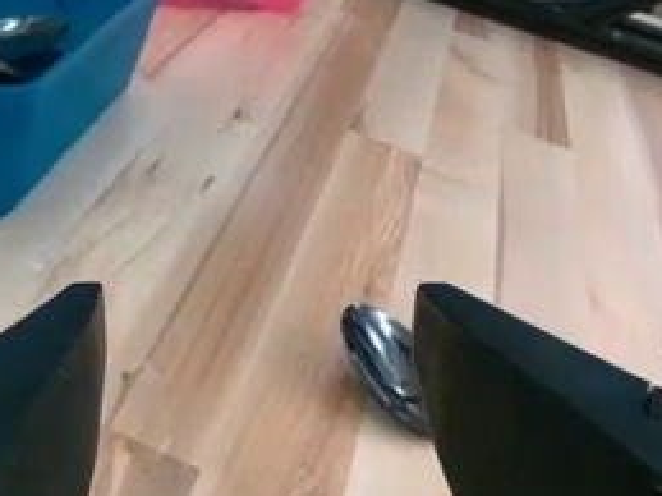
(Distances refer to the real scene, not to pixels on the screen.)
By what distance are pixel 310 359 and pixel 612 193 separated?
26.5 cm

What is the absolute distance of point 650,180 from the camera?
0.533 metres

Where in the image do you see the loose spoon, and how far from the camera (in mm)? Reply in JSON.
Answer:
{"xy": [387, 364], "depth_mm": 300}

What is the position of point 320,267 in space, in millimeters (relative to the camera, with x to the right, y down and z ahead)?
(-6, 8, 356)

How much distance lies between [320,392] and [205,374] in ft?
0.135

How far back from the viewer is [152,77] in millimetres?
447

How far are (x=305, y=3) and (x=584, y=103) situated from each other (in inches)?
8.24

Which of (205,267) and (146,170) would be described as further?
(146,170)

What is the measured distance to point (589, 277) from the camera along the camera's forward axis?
0.419 metres

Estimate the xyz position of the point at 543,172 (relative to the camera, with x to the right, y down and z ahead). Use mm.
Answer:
(118, -44, 498)

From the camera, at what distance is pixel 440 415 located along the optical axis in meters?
0.102

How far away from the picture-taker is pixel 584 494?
76mm

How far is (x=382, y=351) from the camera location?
0.302m

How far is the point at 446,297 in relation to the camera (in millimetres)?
105

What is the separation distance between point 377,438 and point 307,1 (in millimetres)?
419

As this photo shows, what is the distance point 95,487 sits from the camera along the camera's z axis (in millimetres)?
235

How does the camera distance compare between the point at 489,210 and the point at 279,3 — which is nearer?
the point at 489,210

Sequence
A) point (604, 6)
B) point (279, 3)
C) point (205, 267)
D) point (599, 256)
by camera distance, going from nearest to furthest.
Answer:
1. point (205, 267)
2. point (599, 256)
3. point (279, 3)
4. point (604, 6)
